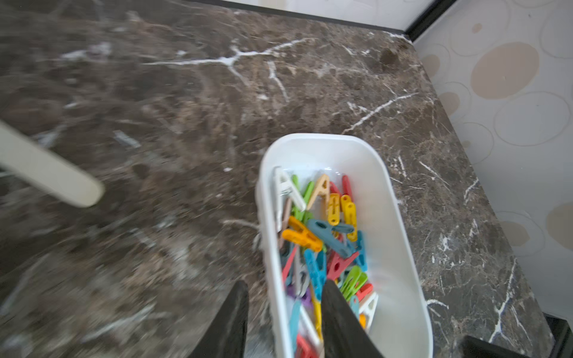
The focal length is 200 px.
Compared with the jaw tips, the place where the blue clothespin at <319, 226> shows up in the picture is higher.
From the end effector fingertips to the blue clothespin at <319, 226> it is 151 mm.
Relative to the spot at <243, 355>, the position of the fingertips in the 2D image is higher.
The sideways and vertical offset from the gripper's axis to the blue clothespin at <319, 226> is 42 mm to the right and 69 mm down.
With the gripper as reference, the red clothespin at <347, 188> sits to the right.
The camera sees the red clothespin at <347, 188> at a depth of 288 mm.
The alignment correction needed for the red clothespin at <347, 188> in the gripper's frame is 91 mm to the right and 55 mm down.
